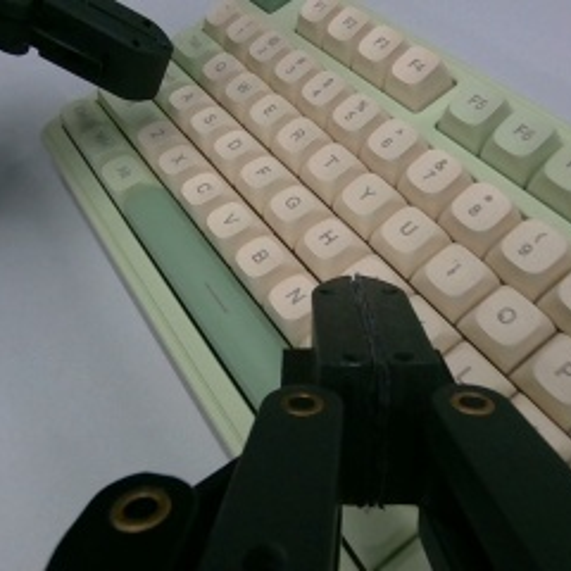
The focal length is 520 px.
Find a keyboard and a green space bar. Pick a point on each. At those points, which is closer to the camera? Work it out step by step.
Keyboard: pixel (329, 155), depth ≈ 17.3 cm
Green space bar: pixel (241, 334), depth ≈ 14.7 cm
Comparison: 14.7 < 17.3
Answer: green space bar
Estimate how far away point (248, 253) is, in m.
0.159
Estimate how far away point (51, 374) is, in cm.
18.5
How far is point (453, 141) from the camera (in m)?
0.169
